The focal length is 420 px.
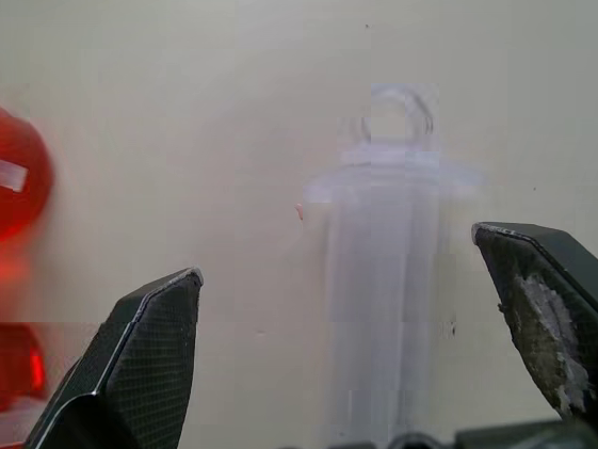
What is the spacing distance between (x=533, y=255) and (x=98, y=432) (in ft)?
0.254

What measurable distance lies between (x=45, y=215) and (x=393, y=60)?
0.150 metres

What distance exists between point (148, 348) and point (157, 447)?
0.053 feet

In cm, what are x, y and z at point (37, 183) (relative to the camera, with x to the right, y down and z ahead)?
(-10.5, -1.6, 16.9)

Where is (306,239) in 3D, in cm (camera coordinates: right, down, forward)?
(0.3, 0.5, 14.4)

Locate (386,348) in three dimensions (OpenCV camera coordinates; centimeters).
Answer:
(2.5, 3.5, 11.9)

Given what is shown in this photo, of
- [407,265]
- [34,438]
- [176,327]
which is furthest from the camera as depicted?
[407,265]

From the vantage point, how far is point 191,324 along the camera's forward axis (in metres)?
0.096

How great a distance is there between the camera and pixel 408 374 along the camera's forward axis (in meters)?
0.113

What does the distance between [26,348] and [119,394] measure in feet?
0.428

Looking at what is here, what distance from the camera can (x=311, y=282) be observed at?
141 mm

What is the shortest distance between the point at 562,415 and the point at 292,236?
9.4 centimetres

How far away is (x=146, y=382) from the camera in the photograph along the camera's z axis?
6.9 centimetres

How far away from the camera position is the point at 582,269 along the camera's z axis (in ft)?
0.221

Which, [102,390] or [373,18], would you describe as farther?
[373,18]

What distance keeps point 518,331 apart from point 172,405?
68 millimetres

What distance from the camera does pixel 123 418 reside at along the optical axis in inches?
2.42

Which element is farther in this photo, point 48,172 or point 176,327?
point 48,172

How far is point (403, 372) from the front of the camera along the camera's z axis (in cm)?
11.3

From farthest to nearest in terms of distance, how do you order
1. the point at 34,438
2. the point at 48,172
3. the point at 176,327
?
the point at 48,172
the point at 176,327
the point at 34,438

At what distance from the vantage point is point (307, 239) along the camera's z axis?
0.473 ft

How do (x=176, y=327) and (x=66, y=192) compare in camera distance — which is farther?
(x=66, y=192)

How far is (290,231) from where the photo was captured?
147mm
